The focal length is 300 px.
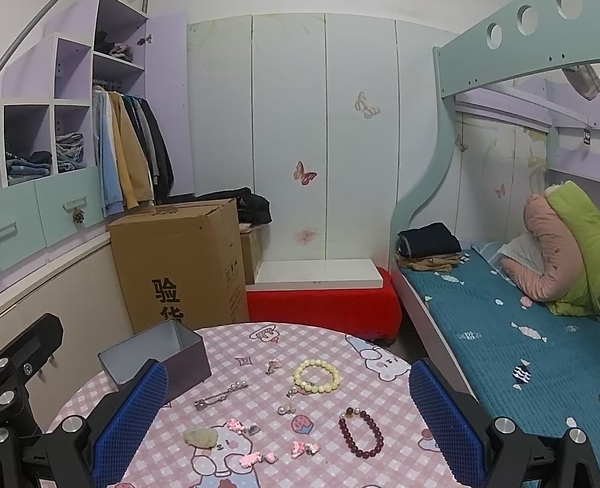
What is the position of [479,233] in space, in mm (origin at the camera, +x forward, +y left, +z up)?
(1673, -1139, 91)

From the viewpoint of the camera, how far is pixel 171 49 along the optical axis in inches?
52.30

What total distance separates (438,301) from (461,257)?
1.864 ft

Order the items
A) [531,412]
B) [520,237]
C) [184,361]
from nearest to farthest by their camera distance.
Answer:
[184,361] < [531,412] < [520,237]

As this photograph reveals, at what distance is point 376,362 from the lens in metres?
0.43

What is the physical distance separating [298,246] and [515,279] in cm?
122.6

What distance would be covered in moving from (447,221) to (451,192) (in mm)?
179

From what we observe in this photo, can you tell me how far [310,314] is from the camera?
1450 mm

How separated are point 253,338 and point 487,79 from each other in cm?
128.8

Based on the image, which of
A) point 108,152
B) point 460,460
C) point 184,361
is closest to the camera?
point 460,460

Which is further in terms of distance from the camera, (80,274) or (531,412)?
(80,274)

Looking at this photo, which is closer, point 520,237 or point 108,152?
point 108,152

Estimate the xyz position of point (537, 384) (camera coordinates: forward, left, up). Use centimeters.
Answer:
(62.4, -72.8, -39.4)

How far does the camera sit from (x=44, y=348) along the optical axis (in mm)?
96

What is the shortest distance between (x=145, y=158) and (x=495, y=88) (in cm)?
166.3

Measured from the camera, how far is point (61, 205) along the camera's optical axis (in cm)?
83.1

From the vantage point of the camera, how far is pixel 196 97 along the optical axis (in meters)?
1.49

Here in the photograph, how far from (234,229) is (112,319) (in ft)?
2.04

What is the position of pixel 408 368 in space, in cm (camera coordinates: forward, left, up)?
(40.9, -16.7, -18.4)

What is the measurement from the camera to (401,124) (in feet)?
4.99

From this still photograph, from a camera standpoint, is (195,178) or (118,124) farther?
(195,178)

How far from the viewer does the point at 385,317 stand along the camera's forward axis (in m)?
1.46

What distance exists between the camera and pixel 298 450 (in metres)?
0.28
